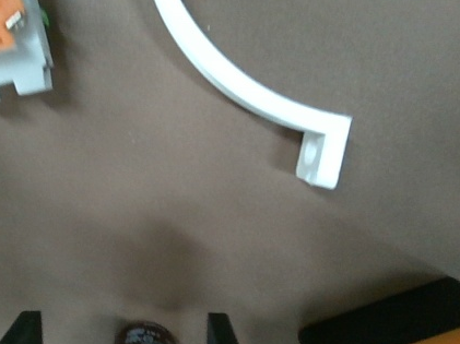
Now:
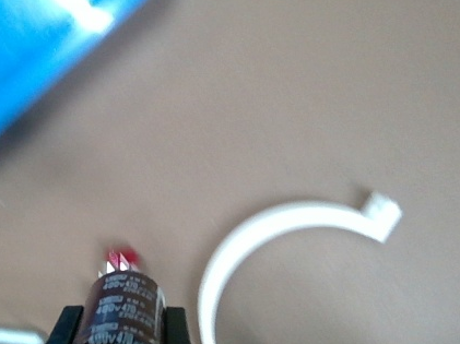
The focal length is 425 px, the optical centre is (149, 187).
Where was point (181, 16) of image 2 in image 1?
out of view
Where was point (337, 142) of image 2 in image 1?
out of view
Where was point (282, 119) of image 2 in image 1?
out of view
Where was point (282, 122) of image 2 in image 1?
out of view
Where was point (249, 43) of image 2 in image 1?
out of view
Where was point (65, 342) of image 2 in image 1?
on the gripper
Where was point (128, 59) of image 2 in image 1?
out of view
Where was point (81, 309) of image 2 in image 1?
on the gripper
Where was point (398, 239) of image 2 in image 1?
out of view
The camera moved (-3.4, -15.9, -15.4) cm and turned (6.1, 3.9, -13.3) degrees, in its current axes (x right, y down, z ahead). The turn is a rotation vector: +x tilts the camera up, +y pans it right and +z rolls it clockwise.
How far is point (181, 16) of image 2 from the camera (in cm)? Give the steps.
Same point in image 1: out of view, so can't triangulate
Depth ≈ 29.4 cm
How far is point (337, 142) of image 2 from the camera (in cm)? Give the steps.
Same point in image 1: out of view, so can't triangulate
Depth ≈ 29.8 cm
